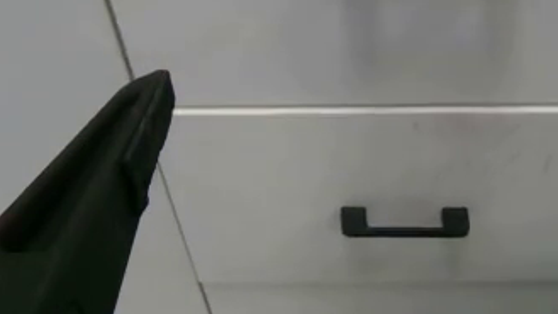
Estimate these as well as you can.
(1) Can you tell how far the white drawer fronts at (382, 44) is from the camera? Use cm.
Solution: The white drawer fronts at (382, 44) sits about 32.8 cm away.
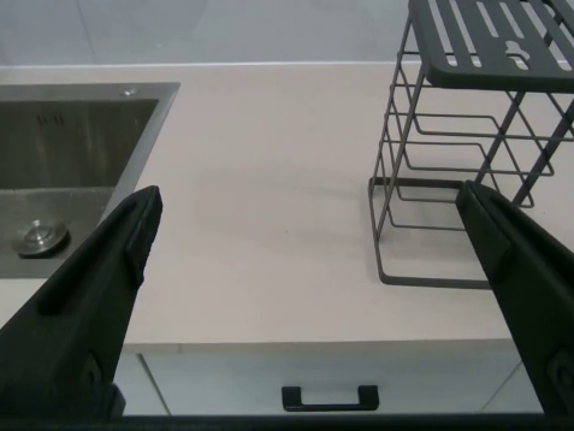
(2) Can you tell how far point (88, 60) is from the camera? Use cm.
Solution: Point (88, 60) sits about 74.3 cm away.
